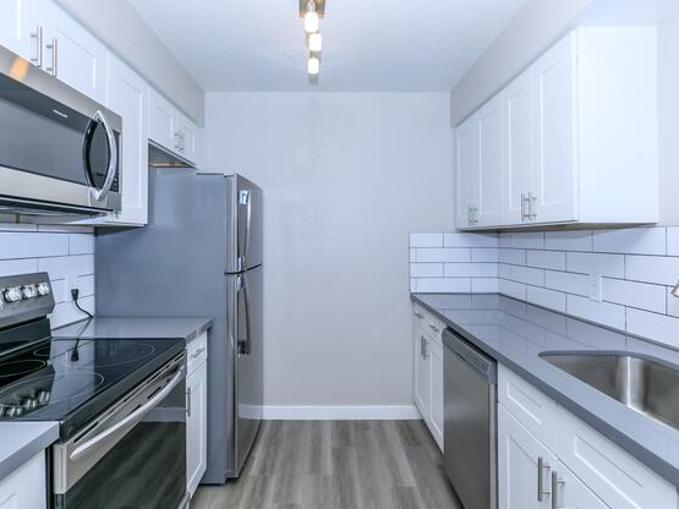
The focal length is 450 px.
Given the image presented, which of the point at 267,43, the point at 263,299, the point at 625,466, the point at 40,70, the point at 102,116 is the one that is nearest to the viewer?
the point at 625,466

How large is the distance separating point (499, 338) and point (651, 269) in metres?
0.62

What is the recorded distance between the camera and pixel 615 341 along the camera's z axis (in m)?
1.79

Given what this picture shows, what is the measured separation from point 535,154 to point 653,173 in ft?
1.49

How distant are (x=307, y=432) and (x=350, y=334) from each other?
0.74 metres

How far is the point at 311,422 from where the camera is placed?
3252 mm

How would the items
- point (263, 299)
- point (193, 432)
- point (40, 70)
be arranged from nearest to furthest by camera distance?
1. point (40, 70)
2. point (193, 432)
3. point (263, 299)

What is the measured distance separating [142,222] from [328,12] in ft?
4.46

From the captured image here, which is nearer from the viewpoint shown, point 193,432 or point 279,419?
point 193,432

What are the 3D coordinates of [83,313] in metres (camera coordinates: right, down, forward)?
(-1.31, 0.30, 2.27)

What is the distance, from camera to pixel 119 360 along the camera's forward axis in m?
1.56

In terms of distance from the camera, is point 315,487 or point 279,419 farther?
point 279,419

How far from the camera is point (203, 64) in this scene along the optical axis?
2777 mm

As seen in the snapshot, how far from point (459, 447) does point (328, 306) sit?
1449mm

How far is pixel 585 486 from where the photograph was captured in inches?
45.7

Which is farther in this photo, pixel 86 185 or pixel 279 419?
pixel 279 419

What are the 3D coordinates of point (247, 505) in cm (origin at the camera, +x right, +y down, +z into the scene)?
(-46, 124, 223)

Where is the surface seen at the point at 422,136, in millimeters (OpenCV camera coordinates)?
(608, -869, 3377)

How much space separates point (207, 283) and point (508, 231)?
2.02 m

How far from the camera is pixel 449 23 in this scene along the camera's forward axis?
91.0 inches

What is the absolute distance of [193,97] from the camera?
3013mm

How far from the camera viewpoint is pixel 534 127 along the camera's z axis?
2.10 metres

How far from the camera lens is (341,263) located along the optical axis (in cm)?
333
